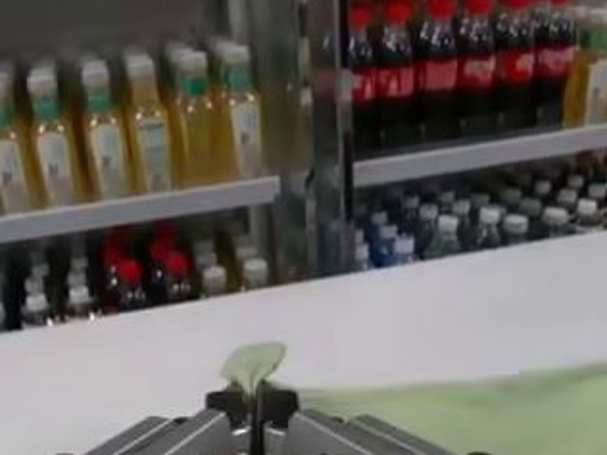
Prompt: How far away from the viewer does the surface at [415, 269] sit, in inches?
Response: Approximately 19.7 inches.

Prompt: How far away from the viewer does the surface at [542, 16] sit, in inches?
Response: Approximately 43.6 inches.

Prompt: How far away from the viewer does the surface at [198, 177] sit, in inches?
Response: Approximately 38.8 inches.

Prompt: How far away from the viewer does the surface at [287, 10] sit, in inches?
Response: Approximately 34.0 inches.

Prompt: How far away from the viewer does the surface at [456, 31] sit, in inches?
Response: Approximately 42.4 inches.

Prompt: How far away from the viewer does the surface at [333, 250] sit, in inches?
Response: Approximately 37.3 inches.

